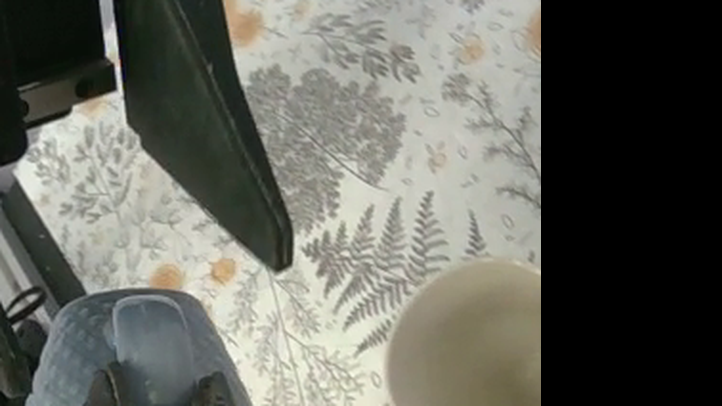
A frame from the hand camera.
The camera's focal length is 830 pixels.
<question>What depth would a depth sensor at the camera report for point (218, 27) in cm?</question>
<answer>about 18.5 centimetres</answer>
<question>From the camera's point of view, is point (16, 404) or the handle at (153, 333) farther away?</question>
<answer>point (16, 404)</answer>
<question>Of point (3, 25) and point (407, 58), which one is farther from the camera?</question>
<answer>point (407, 58)</answer>
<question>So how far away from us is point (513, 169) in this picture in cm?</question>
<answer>about 45.9 centimetres</answer>
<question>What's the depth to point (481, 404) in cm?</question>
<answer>about 35.9 centimetres</answer>
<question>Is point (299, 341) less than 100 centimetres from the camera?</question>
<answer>yes</answer>
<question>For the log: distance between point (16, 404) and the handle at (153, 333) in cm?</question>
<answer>about 44.5 centimetres</answer>
